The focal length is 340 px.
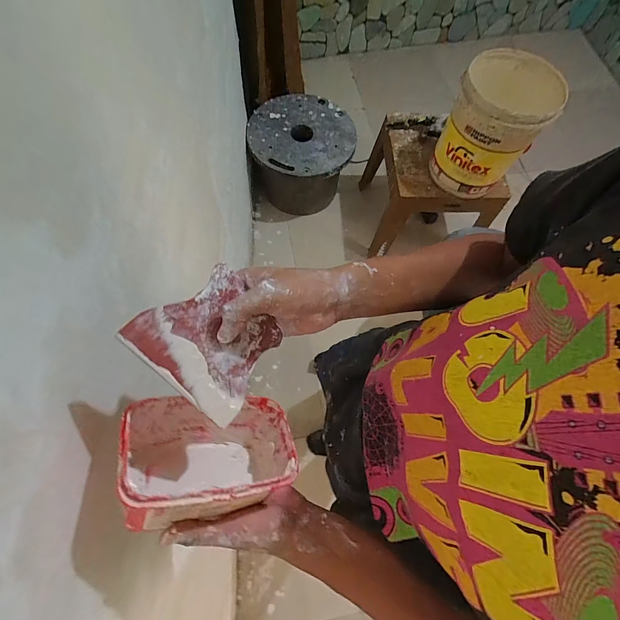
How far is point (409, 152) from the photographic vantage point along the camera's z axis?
1.409 meters

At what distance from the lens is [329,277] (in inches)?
12.18

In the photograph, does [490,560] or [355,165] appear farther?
[355,165]

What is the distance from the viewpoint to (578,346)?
0.180 m

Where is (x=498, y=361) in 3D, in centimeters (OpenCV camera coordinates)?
(12.3, 3.4, 22.1)

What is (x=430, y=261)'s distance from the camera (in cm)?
37.4

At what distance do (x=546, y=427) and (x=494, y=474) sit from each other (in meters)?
0.049

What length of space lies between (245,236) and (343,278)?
1.459 m

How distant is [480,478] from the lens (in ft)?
0.743

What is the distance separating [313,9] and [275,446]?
217.8 centimetres

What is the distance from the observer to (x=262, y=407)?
0.387 m

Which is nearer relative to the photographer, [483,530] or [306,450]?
[483,530]

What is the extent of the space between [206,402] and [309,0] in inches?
83.46

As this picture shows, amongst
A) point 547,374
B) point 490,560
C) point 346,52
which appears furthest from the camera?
point 346,52

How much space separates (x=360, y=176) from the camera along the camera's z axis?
190.8cm

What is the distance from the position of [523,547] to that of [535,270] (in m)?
0.169

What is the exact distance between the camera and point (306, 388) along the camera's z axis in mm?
1448

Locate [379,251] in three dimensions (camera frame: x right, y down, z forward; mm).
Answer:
(326, -277, 1598)

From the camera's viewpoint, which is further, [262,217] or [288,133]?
[262,217]

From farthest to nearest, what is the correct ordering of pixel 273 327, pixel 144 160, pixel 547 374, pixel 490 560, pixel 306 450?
pixel 306 450 → pixel 144 160 → pixel 273 327 → pixel 490 560 → pixel 547 374

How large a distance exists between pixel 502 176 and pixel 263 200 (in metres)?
1.036

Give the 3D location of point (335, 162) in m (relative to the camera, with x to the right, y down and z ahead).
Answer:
(0.111, -0.630, 1.451)

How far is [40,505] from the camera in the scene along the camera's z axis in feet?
0.877
